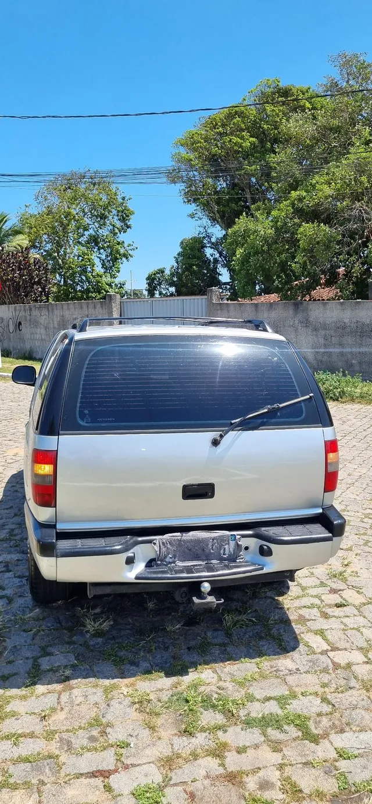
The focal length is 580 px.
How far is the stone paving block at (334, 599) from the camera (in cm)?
367.8
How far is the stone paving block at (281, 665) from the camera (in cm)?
296.5
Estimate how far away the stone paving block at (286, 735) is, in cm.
248.2
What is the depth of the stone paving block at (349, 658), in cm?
303.9
